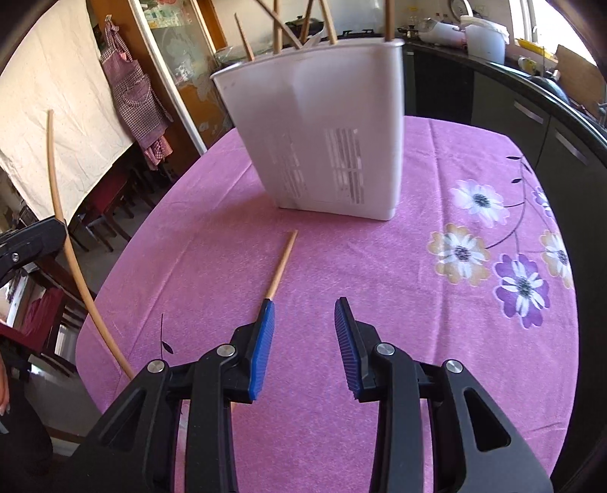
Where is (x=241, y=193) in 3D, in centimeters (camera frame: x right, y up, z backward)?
(-7.7, 7.4, -29.0)

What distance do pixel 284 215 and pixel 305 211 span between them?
0.077 ft

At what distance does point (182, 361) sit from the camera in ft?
0.56

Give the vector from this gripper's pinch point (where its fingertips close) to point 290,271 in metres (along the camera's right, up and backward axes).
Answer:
(-0.010, 0.018, -0.072)

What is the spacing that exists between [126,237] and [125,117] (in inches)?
37.46

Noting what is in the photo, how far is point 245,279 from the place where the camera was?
0.680ft

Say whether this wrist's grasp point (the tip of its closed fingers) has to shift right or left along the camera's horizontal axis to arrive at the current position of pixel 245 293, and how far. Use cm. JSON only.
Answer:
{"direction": "left", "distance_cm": 5.0}

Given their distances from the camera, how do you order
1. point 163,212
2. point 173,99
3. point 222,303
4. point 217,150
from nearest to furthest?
point 222,303 < point 163,212 < point 217,150 < point 173,99

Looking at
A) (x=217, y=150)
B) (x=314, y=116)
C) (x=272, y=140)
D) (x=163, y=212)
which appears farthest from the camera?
(x=217, y=150)

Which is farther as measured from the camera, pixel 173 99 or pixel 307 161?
pixel 173 99

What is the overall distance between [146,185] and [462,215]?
2.37 metres

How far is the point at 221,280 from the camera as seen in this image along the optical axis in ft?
0.70

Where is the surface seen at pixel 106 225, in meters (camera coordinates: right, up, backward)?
(-1.966, 0.249, -1.735)

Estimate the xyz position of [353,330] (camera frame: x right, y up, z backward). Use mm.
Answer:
(22, -33, -92)

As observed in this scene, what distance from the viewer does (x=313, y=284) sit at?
0.19 metres

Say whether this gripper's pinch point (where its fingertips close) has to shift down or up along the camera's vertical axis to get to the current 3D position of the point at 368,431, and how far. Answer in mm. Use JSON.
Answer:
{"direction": "down", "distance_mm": 80}

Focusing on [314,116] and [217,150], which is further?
[217,150]

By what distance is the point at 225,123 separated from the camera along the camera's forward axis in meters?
1.44

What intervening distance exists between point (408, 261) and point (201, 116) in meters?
1.43

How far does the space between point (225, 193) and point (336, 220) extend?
16.5 centimetres

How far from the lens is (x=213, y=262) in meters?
0.23

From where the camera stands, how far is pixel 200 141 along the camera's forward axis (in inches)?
43.78

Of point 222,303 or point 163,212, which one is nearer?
point 222,303

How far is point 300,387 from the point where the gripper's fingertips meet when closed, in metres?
0.06

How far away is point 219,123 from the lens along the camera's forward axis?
135.4 centimetres

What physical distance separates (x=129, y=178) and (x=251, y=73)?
1.96 metres

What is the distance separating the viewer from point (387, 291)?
0.17 m
